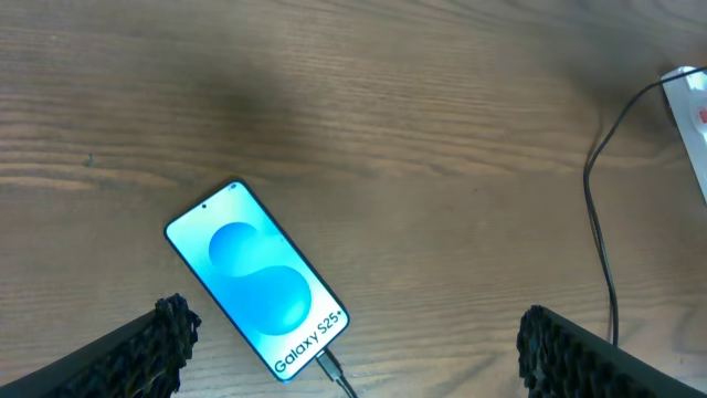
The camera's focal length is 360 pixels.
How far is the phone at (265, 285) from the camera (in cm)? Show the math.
Real span ≈ 15.4 cm
Edges: (200, 203), (318, 352)
Span in pixels = √((318 - 200)² + (352 - 203)²) = 190 px
Distance from the camera = focal length · real span / span in pixels = 360 · 15.4 / 190 = 29.2 cm
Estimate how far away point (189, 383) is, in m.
0.27
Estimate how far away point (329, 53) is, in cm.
37.5
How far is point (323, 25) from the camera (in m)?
0.38
